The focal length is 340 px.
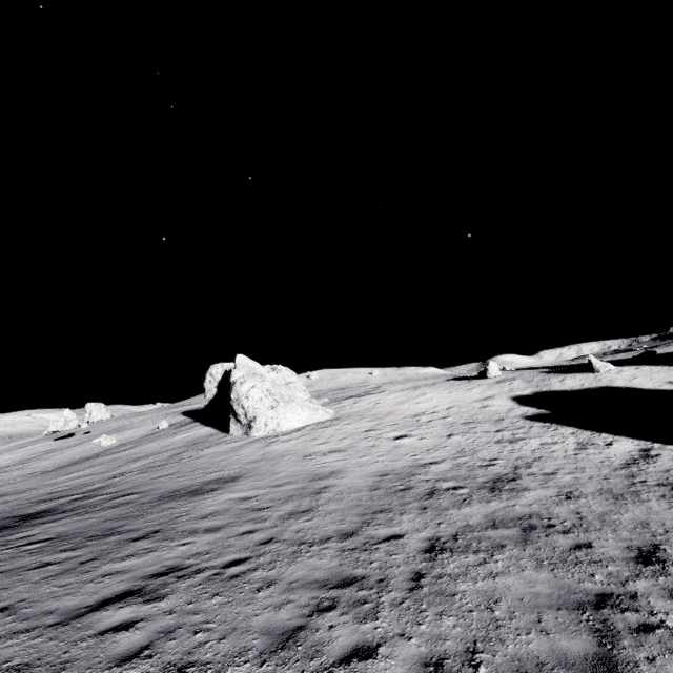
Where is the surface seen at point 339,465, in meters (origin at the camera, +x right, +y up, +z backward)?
(0.13, -6.33, -16.55)

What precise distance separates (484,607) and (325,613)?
259 cm

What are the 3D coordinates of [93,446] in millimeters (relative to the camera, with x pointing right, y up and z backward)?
(-31922, -14410, -44125)

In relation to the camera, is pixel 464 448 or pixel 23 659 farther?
pixel 464 448

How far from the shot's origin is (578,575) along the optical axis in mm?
6215

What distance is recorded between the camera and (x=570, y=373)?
3206cm

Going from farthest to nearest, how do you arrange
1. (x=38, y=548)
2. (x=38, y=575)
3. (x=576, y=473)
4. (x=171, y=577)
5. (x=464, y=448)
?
(x=464, y=448)
(x=576, y=473)
(x=38, y=548)
(x=38, y=575)
(x=171, y=577)

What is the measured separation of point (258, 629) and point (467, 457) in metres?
13.1

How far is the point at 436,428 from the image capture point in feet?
73.7

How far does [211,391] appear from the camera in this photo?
40.1 m

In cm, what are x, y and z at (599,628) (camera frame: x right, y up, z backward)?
(376, -416, -480)

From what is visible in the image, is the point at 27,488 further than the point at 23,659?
Yes

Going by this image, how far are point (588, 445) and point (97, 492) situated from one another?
82.4 ft

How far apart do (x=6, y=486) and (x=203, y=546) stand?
1293 inches

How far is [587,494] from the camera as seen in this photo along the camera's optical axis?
10.7 meters

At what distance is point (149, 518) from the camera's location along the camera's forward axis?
11711mm

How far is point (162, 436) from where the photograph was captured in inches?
1517

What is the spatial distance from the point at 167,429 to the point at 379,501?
131ft

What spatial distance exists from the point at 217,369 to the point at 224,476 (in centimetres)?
2568

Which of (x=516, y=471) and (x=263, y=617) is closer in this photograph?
(x=263, y=617)

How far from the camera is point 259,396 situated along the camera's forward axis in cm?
2841

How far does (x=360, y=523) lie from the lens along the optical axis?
9641 mm

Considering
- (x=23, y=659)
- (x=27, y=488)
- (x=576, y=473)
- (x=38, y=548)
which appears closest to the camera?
(x=23, y=659)
